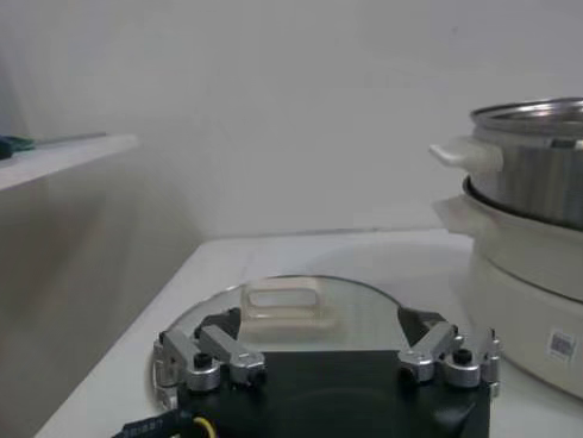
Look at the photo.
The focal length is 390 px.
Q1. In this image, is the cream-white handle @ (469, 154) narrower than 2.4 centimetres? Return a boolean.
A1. False

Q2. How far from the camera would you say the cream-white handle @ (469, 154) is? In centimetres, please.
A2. 32.4 centimetres.

